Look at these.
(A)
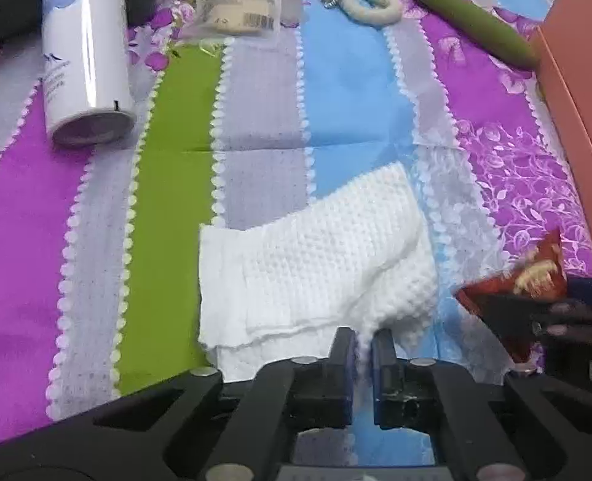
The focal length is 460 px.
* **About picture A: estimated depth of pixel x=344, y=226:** 182mm
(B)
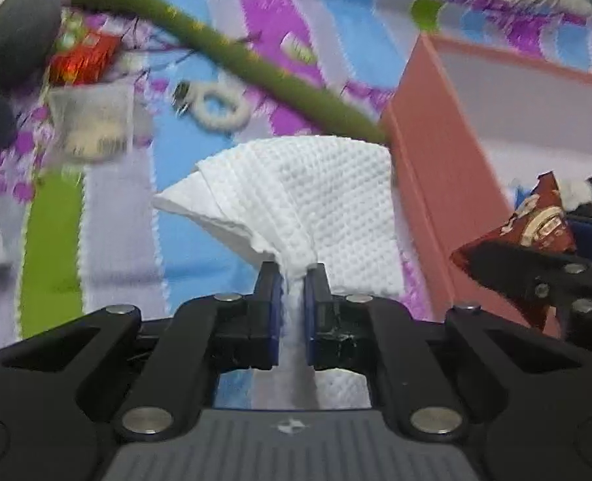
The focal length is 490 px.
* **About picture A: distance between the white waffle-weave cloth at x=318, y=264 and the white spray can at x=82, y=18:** 212mm
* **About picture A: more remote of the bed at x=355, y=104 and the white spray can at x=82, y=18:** The bed
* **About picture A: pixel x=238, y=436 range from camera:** 72mm
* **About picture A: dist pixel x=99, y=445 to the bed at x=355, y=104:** 281mm
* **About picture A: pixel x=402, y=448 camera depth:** 194mm
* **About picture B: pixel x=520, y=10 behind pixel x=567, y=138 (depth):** 203mm
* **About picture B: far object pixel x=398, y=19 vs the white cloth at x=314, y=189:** Pixel x=398, y=19
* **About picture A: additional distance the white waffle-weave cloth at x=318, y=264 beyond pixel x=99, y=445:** 112mm
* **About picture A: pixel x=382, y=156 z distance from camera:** 279mm
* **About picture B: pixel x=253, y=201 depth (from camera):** 164mm
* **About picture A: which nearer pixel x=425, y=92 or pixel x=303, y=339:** Pixel x=303, y=339
